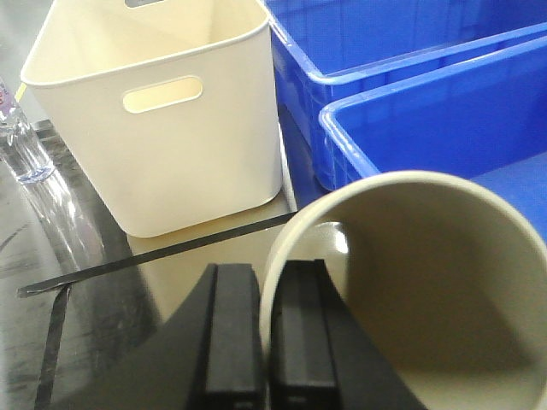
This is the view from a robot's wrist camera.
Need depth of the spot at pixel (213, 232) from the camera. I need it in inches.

around 21.1 in

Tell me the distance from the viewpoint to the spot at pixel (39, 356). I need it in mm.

around 443 mm

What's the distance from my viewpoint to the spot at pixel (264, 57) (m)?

around 0.421 m

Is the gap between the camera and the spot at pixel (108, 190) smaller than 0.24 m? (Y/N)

N

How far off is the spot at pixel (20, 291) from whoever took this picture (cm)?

around 51.5 cm

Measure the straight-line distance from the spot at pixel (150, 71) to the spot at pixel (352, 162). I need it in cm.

around 20.1 cm

